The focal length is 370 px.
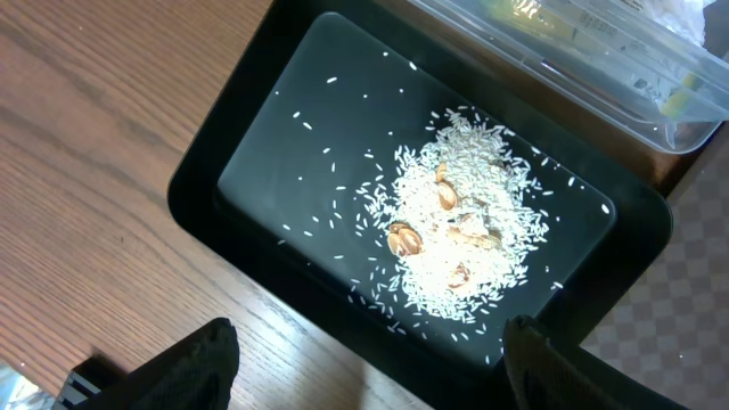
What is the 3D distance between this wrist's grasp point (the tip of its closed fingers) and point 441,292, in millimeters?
183

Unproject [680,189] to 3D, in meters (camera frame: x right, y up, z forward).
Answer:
(0.206, 0.011, 0.240)

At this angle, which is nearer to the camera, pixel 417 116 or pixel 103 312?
pixel 417 116

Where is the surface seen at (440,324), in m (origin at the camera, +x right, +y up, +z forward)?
(0.054, -0.087, 0.273)

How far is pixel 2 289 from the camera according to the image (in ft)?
1.05

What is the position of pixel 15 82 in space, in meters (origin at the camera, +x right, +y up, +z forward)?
(-0.285, 0.100, 0.297)

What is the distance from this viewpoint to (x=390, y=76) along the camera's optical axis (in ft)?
0.84

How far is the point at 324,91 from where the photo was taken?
0.26m

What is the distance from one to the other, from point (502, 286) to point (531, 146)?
100mm

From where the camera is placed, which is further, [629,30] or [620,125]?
[620,125]

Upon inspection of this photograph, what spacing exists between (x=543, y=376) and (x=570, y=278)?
8.16 inches

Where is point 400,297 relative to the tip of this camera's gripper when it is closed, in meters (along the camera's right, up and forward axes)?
(0.025, -0.034, 0.179)

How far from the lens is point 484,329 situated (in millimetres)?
269

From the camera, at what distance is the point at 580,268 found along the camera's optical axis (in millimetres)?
254

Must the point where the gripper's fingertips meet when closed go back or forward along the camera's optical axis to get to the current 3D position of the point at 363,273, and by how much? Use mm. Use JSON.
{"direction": "forward", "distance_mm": 180}

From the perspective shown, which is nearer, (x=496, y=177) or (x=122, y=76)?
(x=496, y=177)

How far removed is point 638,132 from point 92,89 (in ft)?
1.31

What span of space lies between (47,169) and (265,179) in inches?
7.52

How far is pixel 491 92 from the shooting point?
0.23m

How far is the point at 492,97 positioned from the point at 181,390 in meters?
0.23

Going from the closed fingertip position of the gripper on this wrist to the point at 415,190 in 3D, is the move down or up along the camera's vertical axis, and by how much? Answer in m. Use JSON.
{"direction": "up", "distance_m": 0.044}

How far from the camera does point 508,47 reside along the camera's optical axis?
0.24 metres

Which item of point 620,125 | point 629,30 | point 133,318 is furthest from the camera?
point 133,318

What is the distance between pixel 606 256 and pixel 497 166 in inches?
3.69

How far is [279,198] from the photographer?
0.28 meters

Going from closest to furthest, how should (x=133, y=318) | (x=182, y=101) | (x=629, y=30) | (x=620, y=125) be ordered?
(x=629, y=30) < (x=620, y=125) < (x=182, y=101) < (x=133, y=318)

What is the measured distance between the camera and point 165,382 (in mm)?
65
